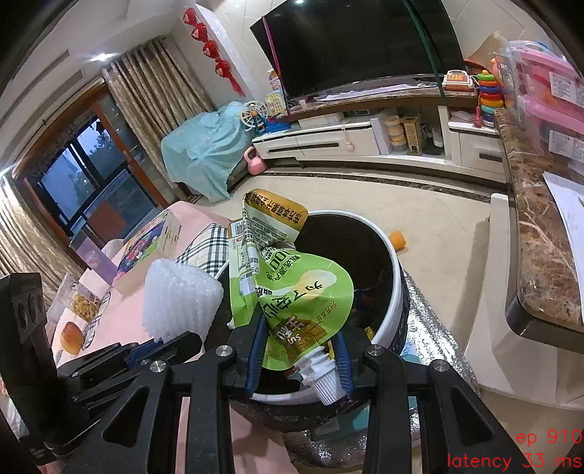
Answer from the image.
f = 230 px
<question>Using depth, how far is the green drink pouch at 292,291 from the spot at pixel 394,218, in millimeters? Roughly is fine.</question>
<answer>926</answer>
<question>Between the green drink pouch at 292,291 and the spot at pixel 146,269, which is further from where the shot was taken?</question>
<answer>spot at pixel 146,269</answer>
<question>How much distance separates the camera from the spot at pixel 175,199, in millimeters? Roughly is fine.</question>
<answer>2529</answer>
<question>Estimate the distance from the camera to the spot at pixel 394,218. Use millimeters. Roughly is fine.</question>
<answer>909</answer>
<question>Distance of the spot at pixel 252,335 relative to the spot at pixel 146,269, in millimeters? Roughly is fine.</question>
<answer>424</answer>
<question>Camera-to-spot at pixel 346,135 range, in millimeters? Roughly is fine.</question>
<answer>1132</answer>
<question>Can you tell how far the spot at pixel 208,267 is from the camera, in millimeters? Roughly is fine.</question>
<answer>327</answer>
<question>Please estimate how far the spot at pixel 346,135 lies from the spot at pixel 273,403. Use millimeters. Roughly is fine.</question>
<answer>1292</answer>
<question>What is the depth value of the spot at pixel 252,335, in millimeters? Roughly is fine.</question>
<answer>87</answer>
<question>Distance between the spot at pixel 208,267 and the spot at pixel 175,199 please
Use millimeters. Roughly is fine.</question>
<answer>2713</answer>
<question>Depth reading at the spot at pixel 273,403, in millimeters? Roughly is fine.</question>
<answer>126</answer>
